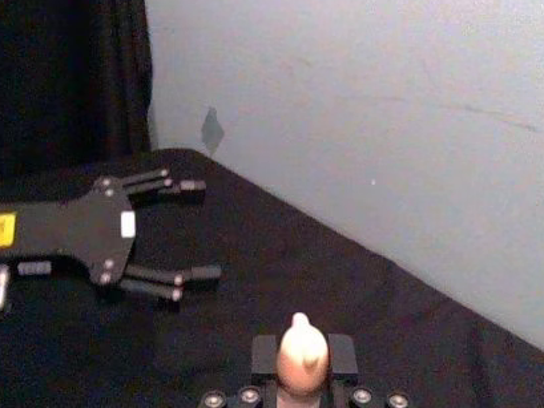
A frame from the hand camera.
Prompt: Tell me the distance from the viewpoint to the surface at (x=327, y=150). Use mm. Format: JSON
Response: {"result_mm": 589}

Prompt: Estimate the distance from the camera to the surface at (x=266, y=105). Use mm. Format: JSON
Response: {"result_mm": 665}

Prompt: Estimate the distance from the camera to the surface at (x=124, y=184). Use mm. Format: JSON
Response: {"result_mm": 363}

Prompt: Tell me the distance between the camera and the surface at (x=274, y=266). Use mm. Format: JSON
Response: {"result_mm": 536}

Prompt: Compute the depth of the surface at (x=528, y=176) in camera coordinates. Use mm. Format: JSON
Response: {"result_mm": 402}

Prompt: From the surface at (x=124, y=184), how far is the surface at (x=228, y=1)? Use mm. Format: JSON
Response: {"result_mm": 402}

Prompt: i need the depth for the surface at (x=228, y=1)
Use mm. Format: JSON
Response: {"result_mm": 674}

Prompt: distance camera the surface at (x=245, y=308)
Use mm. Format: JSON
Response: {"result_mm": 471}

